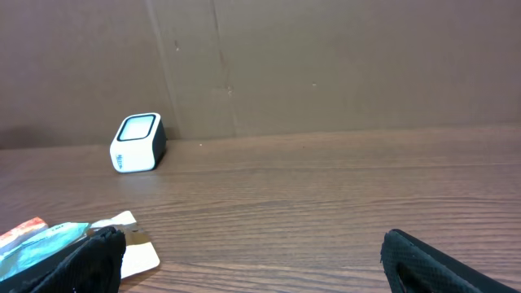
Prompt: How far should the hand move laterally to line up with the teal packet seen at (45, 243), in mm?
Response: The left-right offset of the teal packet seen at (45, 243) with respect to the end effector is 252 millimeters to the left.

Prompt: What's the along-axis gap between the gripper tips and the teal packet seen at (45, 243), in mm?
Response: Depth-wise, along the approach, the teal packet seen at (45, 243) lies in front of the fingers by 160 millimeters.

